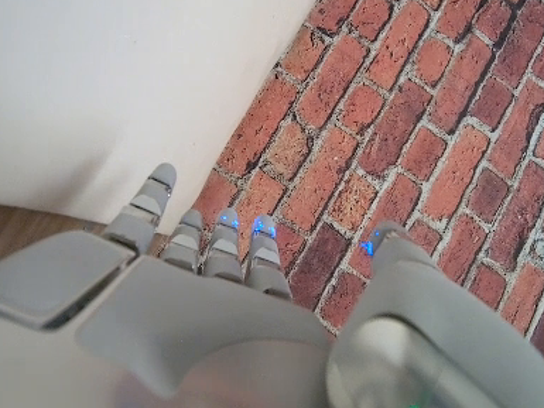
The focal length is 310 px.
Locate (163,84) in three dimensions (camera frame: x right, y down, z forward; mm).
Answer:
(-78, -79, 220)

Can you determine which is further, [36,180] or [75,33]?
[36,180]

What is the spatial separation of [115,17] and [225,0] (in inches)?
4.76

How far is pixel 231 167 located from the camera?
1.743 ft

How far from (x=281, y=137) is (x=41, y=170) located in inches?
16.74

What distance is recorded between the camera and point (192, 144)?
0.354m

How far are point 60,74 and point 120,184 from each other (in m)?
0.116

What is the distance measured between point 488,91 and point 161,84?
2.059 ft

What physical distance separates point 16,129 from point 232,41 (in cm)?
22.0

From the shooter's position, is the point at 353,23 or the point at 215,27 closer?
the point at 215,27

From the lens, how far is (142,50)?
17.6 centimetres

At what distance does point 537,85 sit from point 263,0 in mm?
596

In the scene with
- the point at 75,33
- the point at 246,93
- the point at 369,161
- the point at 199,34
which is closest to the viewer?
the point at 75,33

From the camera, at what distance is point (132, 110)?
0.657 feet

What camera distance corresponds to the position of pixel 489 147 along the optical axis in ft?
1.950

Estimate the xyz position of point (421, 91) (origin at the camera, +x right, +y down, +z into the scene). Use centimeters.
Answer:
(27.2, -19.1, 58.9)

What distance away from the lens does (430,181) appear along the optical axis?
0.572 m

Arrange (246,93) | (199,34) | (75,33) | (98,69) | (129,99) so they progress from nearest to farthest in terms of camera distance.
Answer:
(75,33)
(98,69)
(129,99)
(199,34)
(246,93)

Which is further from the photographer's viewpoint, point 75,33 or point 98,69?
point 98,69

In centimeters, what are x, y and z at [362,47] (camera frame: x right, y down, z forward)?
(16.3, -26.5, 58.4)

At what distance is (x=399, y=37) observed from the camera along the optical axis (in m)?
0.595

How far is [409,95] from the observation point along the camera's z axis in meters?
0.584

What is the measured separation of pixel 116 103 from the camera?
0.180 m
